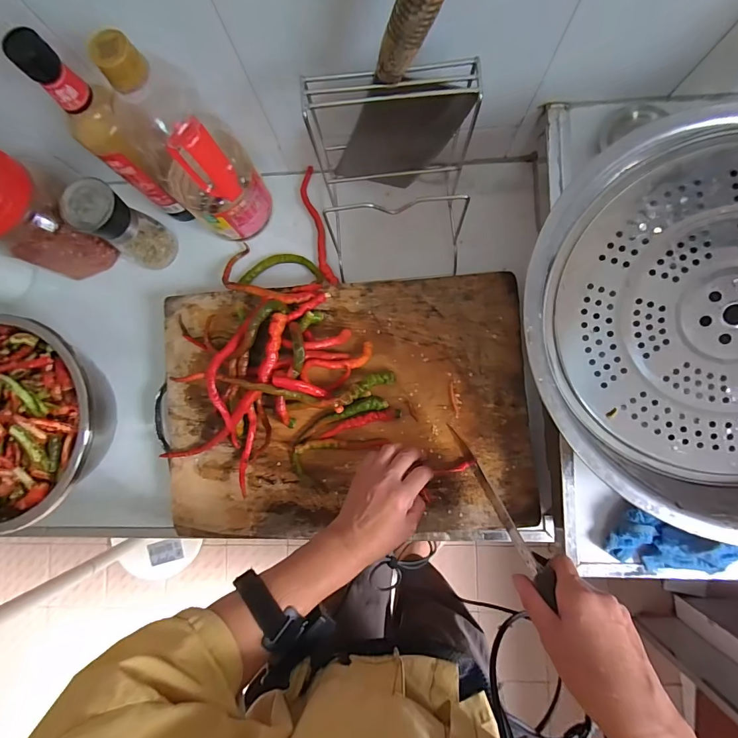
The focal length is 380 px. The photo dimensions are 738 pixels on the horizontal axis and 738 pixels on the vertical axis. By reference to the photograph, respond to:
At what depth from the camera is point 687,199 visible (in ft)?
1.117

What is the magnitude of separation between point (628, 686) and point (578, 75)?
0.552 m

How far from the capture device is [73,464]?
435 mm

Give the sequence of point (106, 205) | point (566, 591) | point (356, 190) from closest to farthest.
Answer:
point (566, 591) < point (106, 205) < point (356, 190)

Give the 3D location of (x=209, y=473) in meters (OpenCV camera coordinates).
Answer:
(-0.202, 0.132, 0.482)

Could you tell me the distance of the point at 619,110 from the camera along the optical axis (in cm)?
41.3

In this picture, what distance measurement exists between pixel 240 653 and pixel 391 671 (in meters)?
0.151

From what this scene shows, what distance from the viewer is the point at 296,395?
0.451m

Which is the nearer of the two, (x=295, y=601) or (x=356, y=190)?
(x=295, y=601)

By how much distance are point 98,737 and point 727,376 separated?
1.727 feet

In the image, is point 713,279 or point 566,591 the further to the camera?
point 713,279

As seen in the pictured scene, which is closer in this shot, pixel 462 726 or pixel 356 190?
pixel 462 726

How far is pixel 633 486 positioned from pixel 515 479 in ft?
0.512

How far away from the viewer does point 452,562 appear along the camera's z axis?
1.188m

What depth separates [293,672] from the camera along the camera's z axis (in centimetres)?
36.6

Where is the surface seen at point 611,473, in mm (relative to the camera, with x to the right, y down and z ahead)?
(197, 85, 311)

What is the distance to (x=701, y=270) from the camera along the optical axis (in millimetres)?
343

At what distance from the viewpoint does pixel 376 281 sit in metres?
0.488

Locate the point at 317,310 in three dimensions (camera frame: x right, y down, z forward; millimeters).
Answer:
(-65, -75, 485)

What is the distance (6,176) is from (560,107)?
610 millimetres

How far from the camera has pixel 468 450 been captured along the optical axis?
0.464 m

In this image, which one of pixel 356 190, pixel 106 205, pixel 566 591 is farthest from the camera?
pixel 356 190

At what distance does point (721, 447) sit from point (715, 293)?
0.140m
